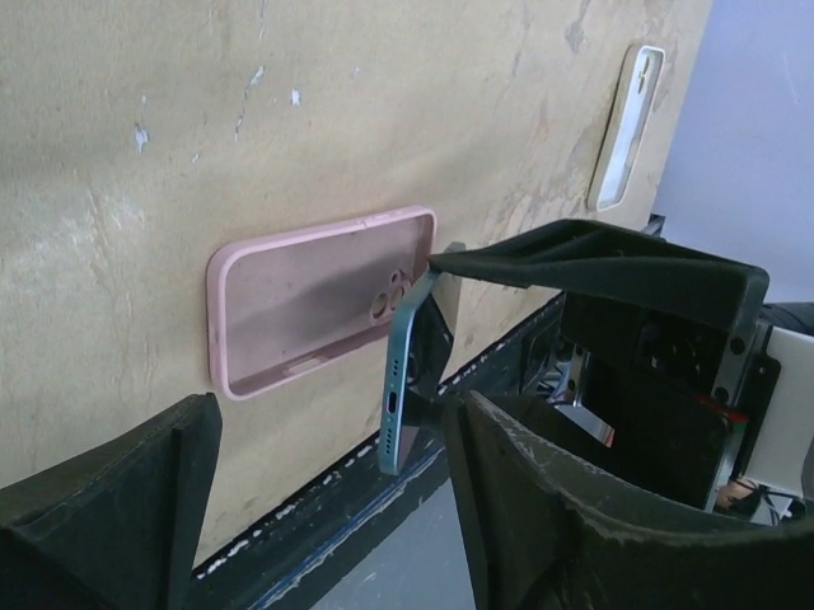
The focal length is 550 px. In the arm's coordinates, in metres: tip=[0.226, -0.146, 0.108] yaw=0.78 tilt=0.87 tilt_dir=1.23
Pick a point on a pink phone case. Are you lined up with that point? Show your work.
Pink phone case: pixel (308, 286)
Where the gripper would land, going straight down: (145, 287)
Gap right in the image ≈ 0.081 m
Gap up in the image ≈ -0.027 m
Image right, in the arm's axes = (cos(yaw), sin(yaw)) = (cos(0.78), sin(0.78)) = (0.711, 0.703)
Image up, in the arm's axes = (-sin(yaw), cos(yaw)) = (-0.703, 0.711)
Move = gap right · image right + gap up · image up = 0.081 · (0.711, 0.703) + (-0.027) · (-0.703, 0.711) = (0.077, 0.038) m
Goal = tip + move = (0.226, -0.146) + (0.077, 0.038) = (0.303, -0.108) m
Length of the move = √(0.077² + 0.038²) = 0.086 m
Lined up (within 0.02 m)? 0.086 ≥ 0.02, so no
